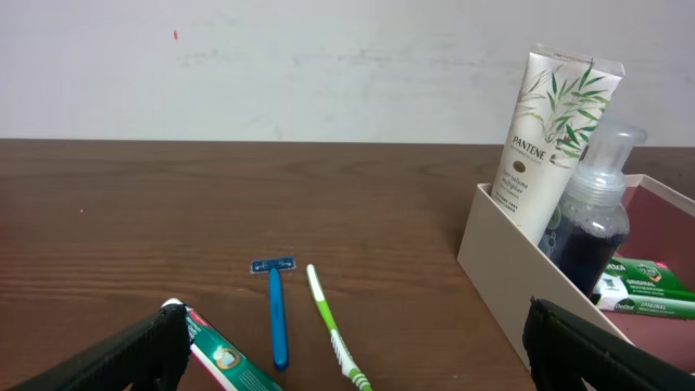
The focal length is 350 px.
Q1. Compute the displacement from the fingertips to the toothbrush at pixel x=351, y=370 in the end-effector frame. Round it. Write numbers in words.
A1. zero centimetres to the right; fifteen centimetres down; ten centimetres forward

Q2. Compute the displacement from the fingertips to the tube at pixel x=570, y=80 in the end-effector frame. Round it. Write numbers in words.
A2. fifteen centimetres to the right; four centimetres up; eighteen centimetres forward

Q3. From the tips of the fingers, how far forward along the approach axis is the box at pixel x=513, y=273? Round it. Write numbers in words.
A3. fifteen centimetres

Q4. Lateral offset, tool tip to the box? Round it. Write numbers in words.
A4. thirteen centimetres to the right

